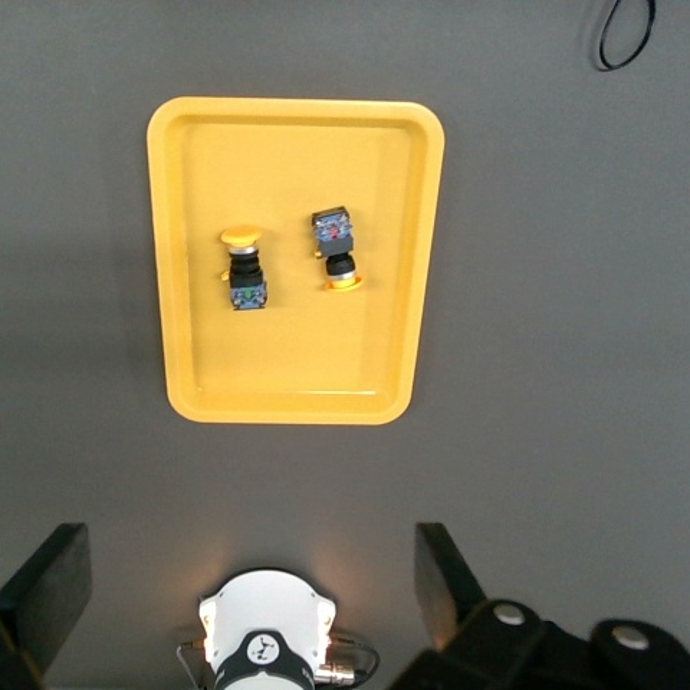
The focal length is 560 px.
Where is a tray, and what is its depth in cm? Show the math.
Position in the image: (318, 358)
Edge pixels: (292, 421), (296, 99)
Span in pixels = √((296 - 292)² + (421 - 99)²) = 322 px
Real span ≈ 33.2 cm
Depth = focal length × real span / span in pixels = 560 × 33.2 / 322 = 57.7 cm
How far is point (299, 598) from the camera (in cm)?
73.3
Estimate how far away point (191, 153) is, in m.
0.524
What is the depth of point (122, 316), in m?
0.598
